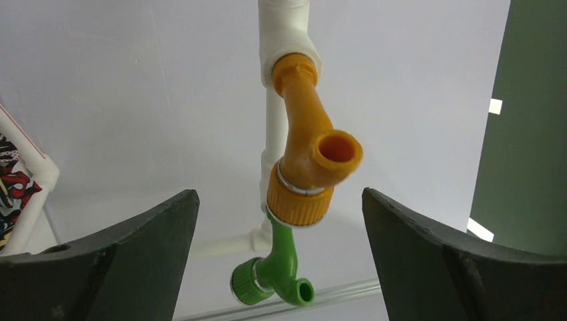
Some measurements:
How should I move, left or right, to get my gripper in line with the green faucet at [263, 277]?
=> left
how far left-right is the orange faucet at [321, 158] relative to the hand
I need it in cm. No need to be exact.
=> 2 to the right
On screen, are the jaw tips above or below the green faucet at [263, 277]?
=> above
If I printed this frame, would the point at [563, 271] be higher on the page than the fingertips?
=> no
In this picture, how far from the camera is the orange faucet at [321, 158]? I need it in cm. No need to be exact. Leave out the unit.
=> 13
